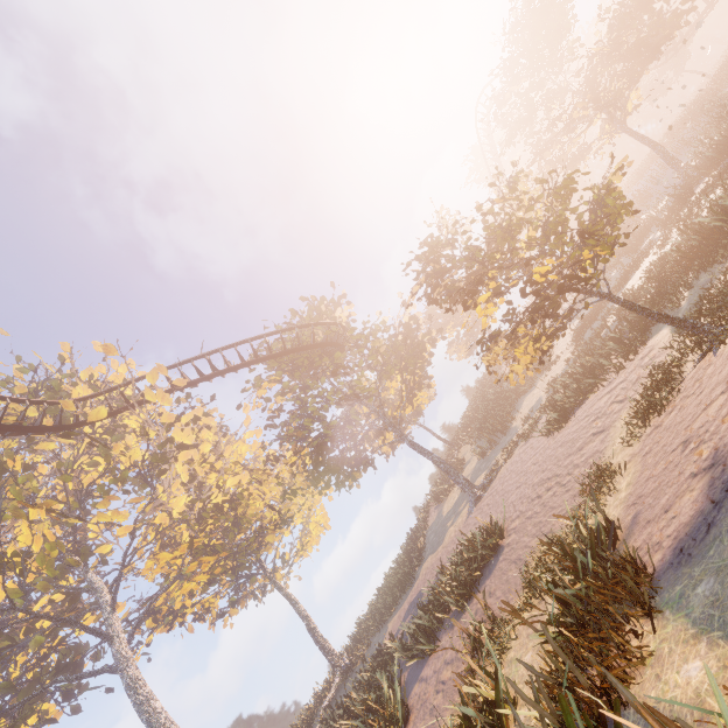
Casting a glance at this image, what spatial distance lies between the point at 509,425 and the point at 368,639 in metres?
18.4

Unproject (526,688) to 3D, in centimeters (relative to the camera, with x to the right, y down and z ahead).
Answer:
(286, 571, 658)

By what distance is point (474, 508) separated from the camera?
74.5ft

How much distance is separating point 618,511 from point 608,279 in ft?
81.6

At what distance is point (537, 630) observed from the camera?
5961mm

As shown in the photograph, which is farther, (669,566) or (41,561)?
(41,561)

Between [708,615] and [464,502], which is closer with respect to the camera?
[708,615]

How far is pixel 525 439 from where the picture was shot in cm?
2101

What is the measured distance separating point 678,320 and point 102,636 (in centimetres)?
2959

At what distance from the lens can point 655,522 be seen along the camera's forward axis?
5.90 m

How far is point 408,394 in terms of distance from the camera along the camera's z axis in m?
30.6

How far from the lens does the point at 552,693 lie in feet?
16.6

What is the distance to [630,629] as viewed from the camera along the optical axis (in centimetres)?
463

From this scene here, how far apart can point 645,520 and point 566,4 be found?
31829 mm

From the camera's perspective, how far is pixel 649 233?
993 inches

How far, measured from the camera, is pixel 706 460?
555cm

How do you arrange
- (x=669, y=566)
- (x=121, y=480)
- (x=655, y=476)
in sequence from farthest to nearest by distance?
(x=121, y=480) → (x=655, y=476) → (x=669, y=566)

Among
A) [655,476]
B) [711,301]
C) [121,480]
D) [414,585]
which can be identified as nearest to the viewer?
[655,476]

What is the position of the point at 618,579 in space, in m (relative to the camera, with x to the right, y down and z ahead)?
(3.54, 2.99, 5.19)

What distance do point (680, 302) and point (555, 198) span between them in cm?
710

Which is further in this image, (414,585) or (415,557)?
(415,557)

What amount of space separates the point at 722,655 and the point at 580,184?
6457 cm

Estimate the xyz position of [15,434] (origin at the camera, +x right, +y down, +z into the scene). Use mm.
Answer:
(-18023, 3661, 19412)
